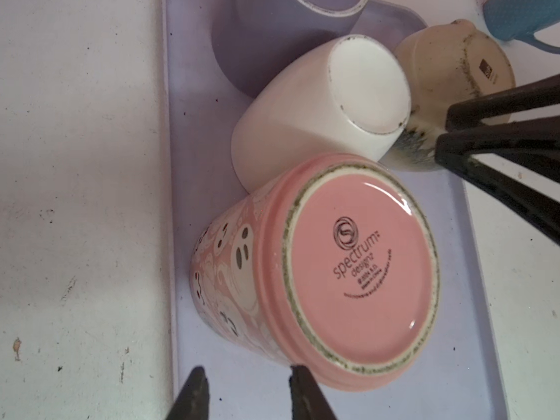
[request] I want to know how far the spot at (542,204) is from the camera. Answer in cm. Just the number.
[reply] 16.1
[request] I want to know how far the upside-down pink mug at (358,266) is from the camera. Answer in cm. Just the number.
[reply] 13.6
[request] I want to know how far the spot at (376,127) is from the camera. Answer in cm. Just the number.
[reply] 16.8
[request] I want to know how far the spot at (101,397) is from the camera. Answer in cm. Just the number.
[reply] 18.4
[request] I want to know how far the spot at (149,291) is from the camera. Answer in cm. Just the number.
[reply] 20.4
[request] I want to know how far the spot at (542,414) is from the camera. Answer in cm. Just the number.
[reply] 33.5
